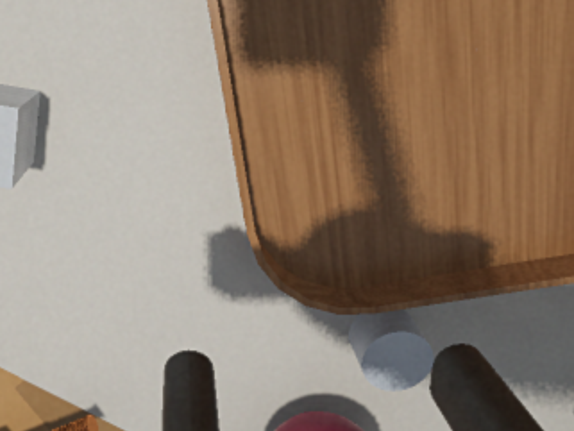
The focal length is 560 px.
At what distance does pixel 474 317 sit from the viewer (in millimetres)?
281

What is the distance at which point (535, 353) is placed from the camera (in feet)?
0.964

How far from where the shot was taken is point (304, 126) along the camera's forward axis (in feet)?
0.745

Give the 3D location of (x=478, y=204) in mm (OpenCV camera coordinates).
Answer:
(77, -6, 254)

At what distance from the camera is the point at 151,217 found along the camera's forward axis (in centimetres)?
23.5

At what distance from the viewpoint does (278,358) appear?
27.5 cm

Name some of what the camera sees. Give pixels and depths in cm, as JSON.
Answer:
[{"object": "cap", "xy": [390, 349], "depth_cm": 25.5}, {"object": "tray", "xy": [478, 6], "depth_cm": 21.9}]

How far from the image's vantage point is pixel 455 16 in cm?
21.9

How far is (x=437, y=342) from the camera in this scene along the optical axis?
283 millimetres

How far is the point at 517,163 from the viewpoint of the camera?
0.816 ft
